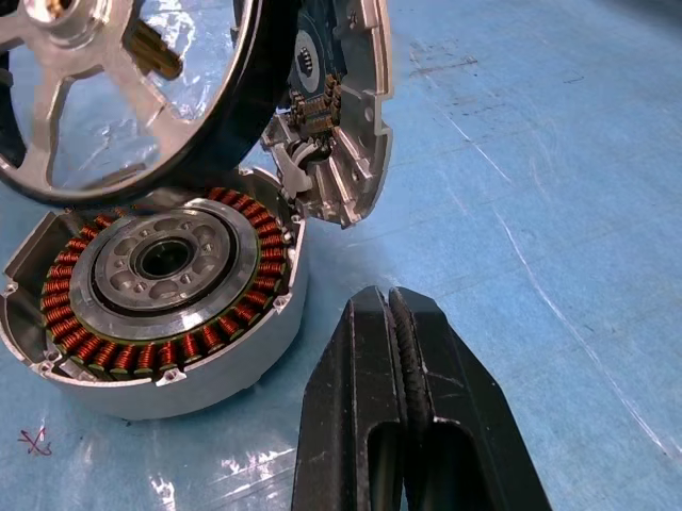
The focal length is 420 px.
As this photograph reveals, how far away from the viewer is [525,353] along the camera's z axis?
0.485 ft

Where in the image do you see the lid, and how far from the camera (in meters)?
[347,129], 0.103 meters

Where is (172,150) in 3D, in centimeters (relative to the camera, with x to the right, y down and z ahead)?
(-3.3, -2.1, 8.4)

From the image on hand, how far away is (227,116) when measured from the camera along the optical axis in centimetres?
8.4

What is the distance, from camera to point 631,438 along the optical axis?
132 mm

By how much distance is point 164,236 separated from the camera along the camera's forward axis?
13.3cm

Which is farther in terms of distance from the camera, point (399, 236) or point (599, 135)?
point (599, 135)

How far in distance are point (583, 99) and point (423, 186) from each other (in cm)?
14.3

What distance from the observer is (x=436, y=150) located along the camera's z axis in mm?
224

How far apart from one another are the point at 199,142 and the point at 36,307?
8.8 cm

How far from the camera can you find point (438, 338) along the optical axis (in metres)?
0.07

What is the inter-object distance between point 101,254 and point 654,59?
37.3 cm

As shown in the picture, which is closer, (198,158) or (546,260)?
(198,158)

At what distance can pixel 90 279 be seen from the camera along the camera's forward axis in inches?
4.87

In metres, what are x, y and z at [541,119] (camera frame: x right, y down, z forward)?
(0.121, -0.082, 0.247)

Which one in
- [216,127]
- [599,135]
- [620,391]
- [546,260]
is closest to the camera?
[216,127]

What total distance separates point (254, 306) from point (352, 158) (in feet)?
0.17

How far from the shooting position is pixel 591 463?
0.411 feet
